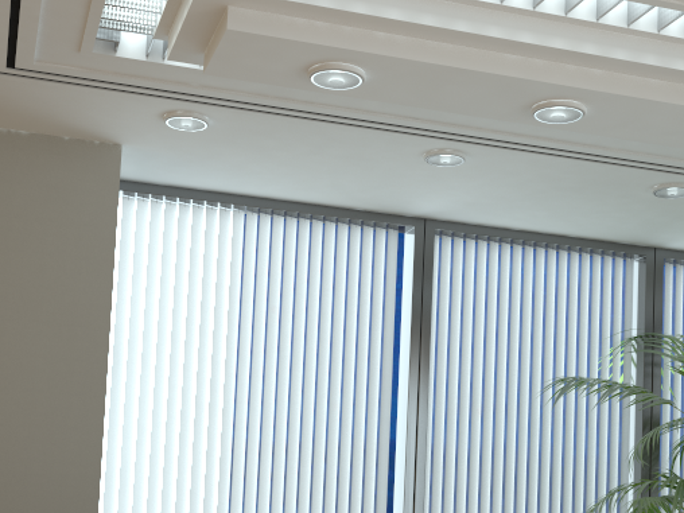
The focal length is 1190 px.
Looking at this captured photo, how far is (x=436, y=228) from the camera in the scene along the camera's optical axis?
24.4 feet

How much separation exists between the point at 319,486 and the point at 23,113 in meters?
2.73

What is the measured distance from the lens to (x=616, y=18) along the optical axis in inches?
182

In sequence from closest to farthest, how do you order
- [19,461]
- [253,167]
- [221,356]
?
[19,461]
[253,167]
[221,356]

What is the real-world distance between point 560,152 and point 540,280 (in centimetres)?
181

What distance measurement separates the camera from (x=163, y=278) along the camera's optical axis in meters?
6.97

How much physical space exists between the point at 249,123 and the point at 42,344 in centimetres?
151

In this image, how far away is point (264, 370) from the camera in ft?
23.3

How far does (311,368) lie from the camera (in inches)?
281

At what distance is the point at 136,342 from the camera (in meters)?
6.86

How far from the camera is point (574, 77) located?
472cm

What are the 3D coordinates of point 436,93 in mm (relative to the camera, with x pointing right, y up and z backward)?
(377, 639, -4850)

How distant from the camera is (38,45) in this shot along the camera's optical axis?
16.5ft

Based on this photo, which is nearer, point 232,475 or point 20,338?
point 20,338

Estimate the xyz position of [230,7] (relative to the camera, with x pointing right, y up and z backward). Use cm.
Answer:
(-39, 87, -435)

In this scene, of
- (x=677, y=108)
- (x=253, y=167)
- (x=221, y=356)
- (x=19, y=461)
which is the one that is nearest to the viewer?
(x=677, y=108)

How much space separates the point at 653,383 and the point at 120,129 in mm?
3810

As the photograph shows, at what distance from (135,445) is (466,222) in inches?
96.9

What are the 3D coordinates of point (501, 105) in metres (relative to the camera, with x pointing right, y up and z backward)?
(0.65, 0.60, -4.94)

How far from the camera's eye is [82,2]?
182 inches

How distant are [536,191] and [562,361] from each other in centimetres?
139

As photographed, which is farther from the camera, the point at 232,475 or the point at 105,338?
the point at 232,475

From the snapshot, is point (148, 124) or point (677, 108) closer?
point (677, 108)
